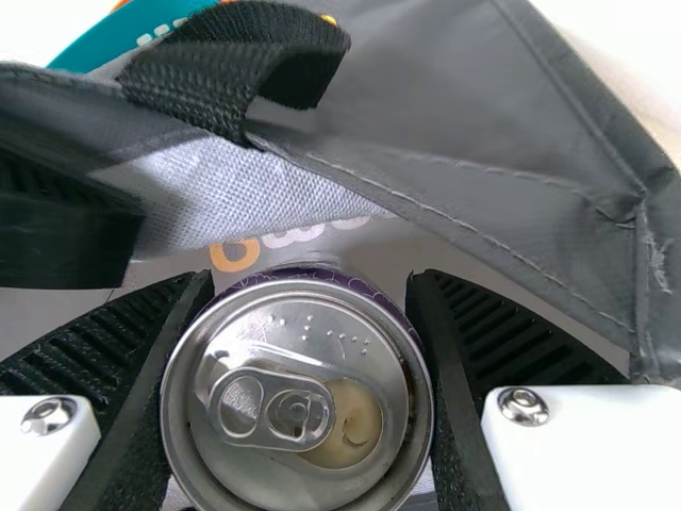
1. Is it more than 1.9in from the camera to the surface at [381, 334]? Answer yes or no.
yes
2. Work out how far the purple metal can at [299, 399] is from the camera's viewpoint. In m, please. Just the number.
0.080
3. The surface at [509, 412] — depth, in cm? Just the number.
6.4
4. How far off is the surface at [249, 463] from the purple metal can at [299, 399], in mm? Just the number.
18
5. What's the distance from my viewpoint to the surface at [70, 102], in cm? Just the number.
10.1
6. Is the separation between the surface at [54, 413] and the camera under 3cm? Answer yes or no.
no
